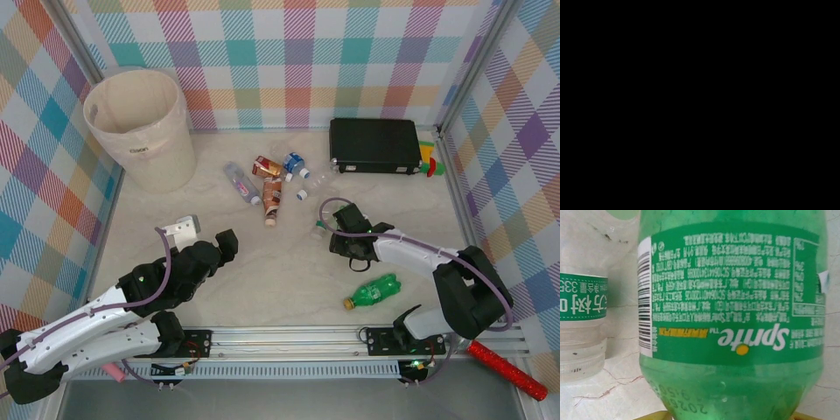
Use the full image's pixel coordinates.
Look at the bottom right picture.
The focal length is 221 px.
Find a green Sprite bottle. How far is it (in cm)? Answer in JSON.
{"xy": [733, 322], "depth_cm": 5.7}
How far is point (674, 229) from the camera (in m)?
0.058
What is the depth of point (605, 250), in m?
0.119
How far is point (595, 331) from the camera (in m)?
0.099
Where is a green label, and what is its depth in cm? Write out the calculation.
Position in the image: (573, 316)
Opposite edges: (575, 274), (575, 321)
Size in pixels = 321 - 274 = 47 px
Real size ≈ 1.9 cm
Distance from the camera = focal length * real size / size in pixels = 221 * 1.9 / 47 = 8.9 cm
